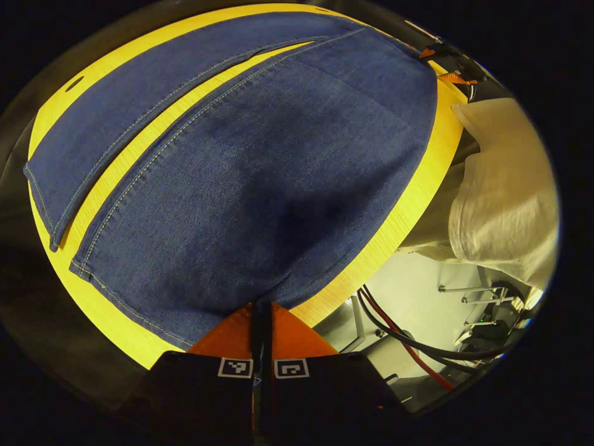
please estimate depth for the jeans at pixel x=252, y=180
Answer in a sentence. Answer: The estimated depth of the jeans at pixel x=252, y=180 from the camera is 12.6 cm.
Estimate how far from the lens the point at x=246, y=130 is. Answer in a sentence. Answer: Looking through the camera, the point at x=246, y=130 is about 12.3 cm away.
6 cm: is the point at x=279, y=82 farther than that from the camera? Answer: Yes.
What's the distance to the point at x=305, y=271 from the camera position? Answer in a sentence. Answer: From where the picture was taken, the point at x=305, y=271 is about 13.4 cm away.
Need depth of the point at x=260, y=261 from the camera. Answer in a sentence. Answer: The range from the camera to the point at x=260, y=261 is 12.8 cm.
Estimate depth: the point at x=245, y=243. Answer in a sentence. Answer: Relative to the camera, the point at x=245, y=243 sits at a depth of 12.6 cm.
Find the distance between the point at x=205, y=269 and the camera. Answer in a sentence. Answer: The point at x=205, y=269 lies at roughly 12.1 cm from the camera.
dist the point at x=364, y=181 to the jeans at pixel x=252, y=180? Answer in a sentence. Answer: distance from the point at x=364, y=181 to the jeans at pixel x=252, y=180 is roughly 8.2 cm
